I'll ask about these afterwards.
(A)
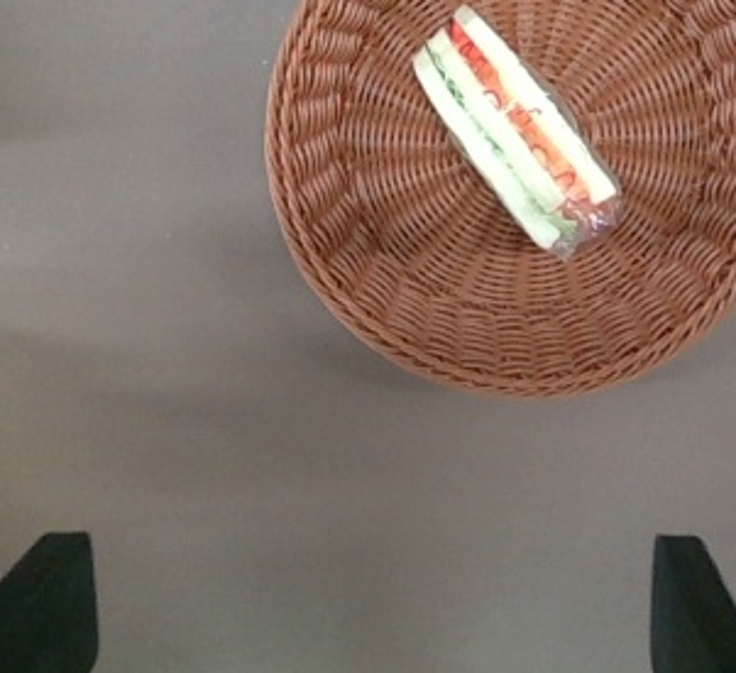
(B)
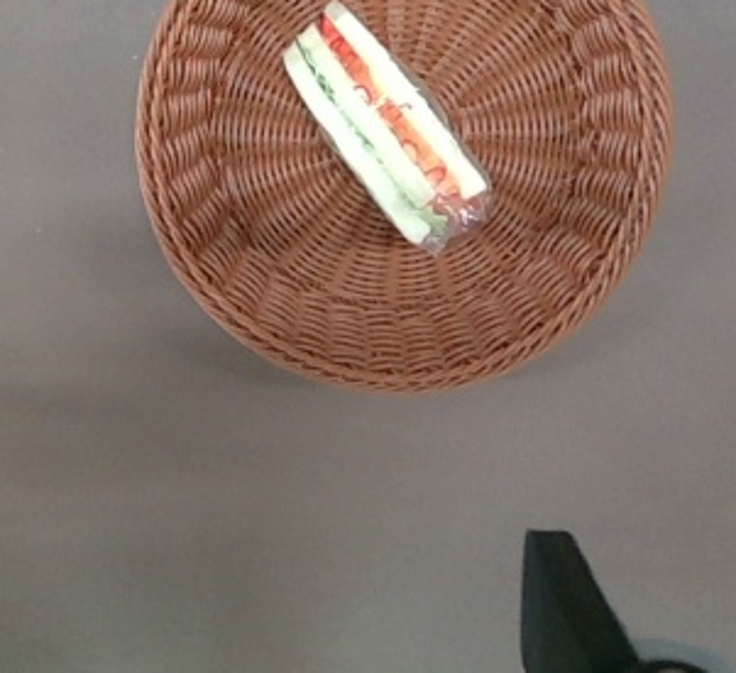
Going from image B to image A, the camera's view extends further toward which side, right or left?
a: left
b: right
a
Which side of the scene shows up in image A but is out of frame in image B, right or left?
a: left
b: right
a
